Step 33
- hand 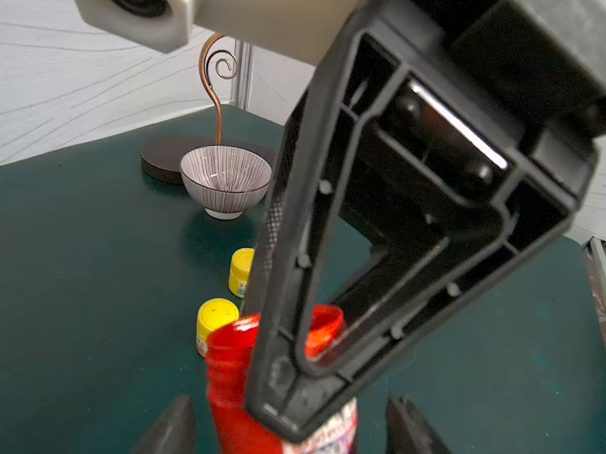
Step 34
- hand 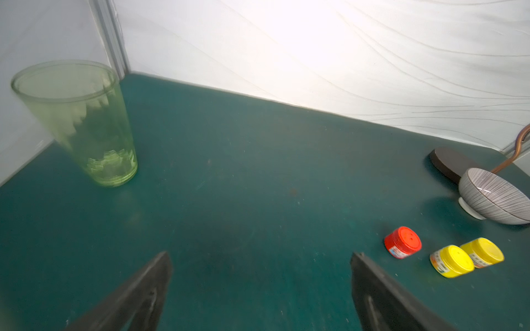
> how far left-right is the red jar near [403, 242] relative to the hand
20 cm to the right, roughly.
